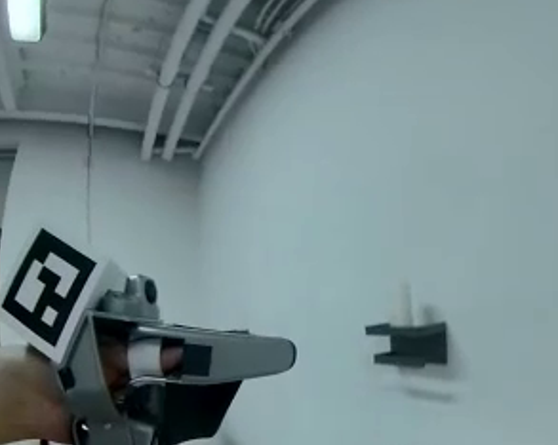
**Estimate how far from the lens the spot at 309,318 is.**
around 0.969 m

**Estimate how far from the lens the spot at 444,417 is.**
around 0.452 m

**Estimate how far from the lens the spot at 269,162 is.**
around 1.433 m

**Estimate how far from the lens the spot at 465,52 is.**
around 0.592 m

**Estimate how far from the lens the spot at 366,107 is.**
around 0.878 m

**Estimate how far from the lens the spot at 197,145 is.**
around 2.738 m

